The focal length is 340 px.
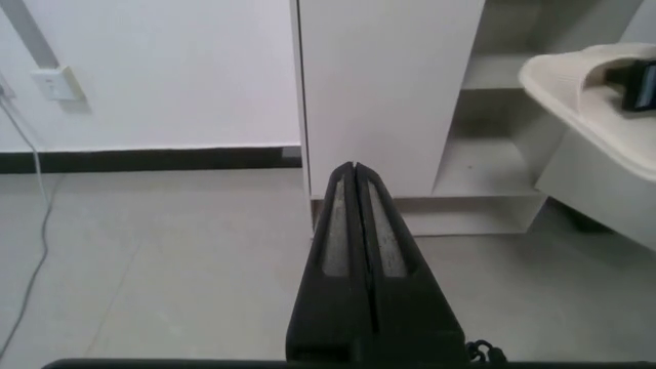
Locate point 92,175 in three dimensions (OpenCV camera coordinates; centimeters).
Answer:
(-60.4, -3.6, 86.9)

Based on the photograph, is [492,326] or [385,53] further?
[492,326]

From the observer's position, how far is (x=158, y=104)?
30.21 inches

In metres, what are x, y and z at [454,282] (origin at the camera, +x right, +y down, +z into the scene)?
(0.255, 0.183, 0.663)

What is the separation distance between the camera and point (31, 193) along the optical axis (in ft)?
2.74

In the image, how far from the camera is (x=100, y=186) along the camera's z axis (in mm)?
846

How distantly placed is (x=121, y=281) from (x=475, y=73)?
0.77m

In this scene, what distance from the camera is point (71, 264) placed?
2.278ft

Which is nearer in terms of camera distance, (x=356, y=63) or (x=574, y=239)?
(x=356, y=63)

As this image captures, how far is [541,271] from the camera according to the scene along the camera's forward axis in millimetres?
680

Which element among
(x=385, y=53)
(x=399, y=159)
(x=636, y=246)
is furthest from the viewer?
(x=636, y=246)

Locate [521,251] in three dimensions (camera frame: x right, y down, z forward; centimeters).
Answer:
(41.9, 13.3, 71.5)

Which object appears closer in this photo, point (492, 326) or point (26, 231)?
point (492, 326)

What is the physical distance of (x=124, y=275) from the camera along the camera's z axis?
2.217 ft

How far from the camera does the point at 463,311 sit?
61.9cm

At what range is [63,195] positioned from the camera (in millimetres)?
827

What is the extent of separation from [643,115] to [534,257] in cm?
47.6

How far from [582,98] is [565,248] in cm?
52.2

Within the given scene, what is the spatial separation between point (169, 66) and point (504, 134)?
0.75 m

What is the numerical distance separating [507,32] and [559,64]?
401 millimetres

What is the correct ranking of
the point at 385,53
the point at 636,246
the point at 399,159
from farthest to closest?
the point at 636,246 > the point at 399,159 > the point at 385,53

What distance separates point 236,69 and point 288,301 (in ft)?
1.62

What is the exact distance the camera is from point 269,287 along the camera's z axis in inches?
25.83
